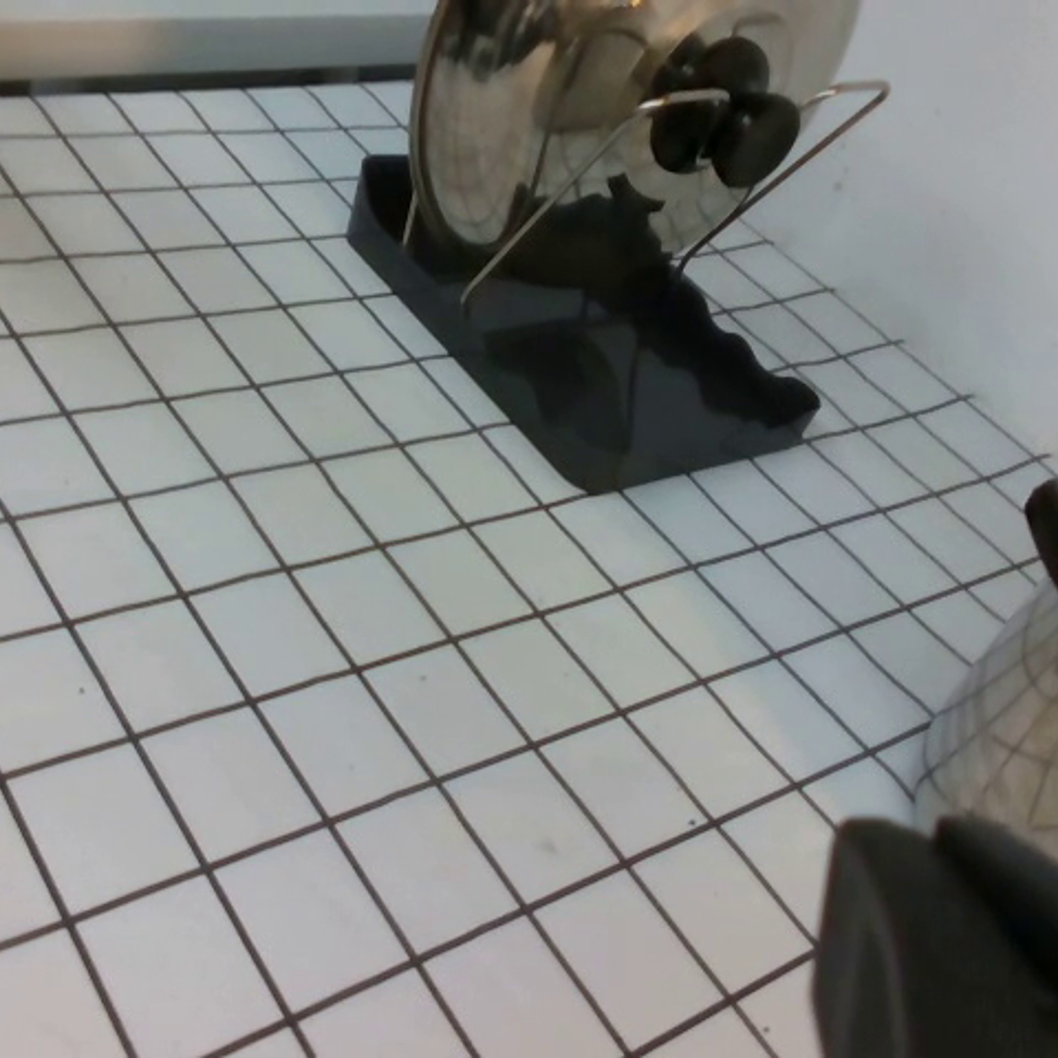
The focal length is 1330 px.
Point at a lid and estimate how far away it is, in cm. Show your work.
Location: (525, 82)
Edge pixels: (413, 126), (796, 126)
Size in pixels = 796 − 413 = 383 px
Real size ≈ 14.5 cm
Distance = focal length × real size ÷ size in pixels = 1330 × 14.5 ÷ 383 = 50.4 cm
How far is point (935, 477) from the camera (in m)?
0.640
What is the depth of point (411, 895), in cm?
38.1
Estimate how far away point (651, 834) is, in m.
0.423
